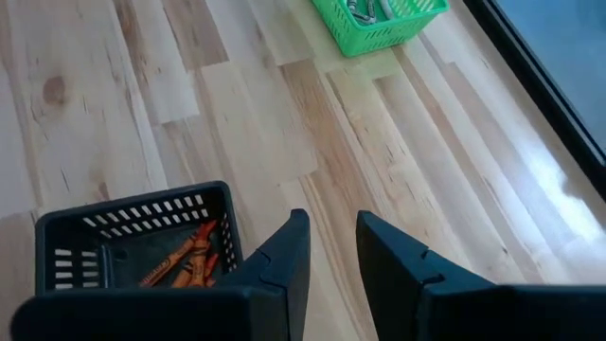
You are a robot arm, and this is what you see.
Please give the horizontal and the vertical move that line up the jaws with the black basket at <72, 227>. Give it in cm. Digits only. Positive means right and up.

(-16.1, -4.6)

What is the forward (approach-axis) distance from the jaw tips to the black basket at <72, 227>? Give it in cm. Digits only.

7.2

